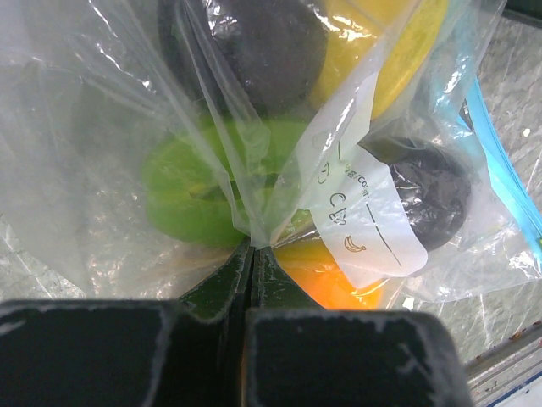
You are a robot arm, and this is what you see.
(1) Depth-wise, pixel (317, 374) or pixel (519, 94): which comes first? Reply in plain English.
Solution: Pixel (317, 374) is in front.
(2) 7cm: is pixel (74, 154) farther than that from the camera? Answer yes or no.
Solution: Yes.
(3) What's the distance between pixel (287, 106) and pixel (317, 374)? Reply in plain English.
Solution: Somewhere around 14.8cm.
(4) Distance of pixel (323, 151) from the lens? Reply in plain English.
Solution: Looks like 14.7cm.
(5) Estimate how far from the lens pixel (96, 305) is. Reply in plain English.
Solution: Depth: 3.5cm.
